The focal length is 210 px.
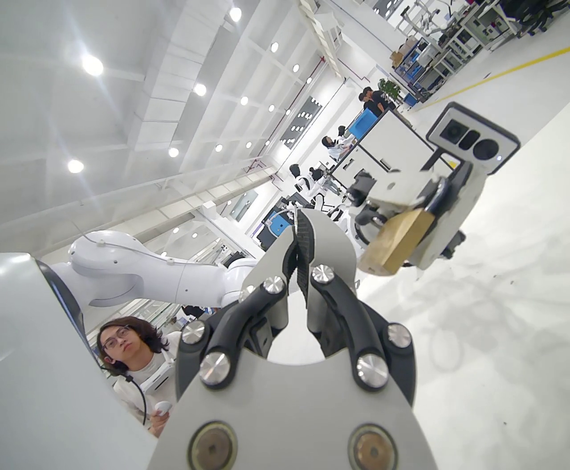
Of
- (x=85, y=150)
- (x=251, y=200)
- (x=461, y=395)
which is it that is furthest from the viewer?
(x=251, y=200)

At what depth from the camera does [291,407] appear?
49 mm

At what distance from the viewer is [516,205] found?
28.6cm

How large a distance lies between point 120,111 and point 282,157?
4068 mm

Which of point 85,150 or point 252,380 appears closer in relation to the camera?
point 252,380

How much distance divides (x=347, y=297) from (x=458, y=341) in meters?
0.25

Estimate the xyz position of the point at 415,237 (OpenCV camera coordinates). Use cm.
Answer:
(5.6, 0.7, 9.3)

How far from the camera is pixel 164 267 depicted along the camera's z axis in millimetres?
439

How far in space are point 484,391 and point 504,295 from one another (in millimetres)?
107

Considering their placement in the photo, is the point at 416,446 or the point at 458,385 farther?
the point at 458,385

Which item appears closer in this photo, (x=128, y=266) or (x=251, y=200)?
(x=128, y=266)

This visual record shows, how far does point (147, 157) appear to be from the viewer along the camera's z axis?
3712mm

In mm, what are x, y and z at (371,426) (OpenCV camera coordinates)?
(18, 46, 44)

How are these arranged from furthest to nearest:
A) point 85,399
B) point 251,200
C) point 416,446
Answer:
point 251,200
point 85,399
point 416,446

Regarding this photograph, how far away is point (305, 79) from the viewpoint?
611.9 cm

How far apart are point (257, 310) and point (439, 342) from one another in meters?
0.28

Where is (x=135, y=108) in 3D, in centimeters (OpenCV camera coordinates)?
(-236.0, -174.3, 311.4)

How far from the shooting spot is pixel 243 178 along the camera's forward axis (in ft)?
20.64

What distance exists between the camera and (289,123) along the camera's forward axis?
6256mm

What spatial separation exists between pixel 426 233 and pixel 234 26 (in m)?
4.62

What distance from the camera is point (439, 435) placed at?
17.6 centimetres

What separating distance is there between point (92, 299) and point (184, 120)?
4.25 metres

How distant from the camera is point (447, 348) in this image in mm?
234
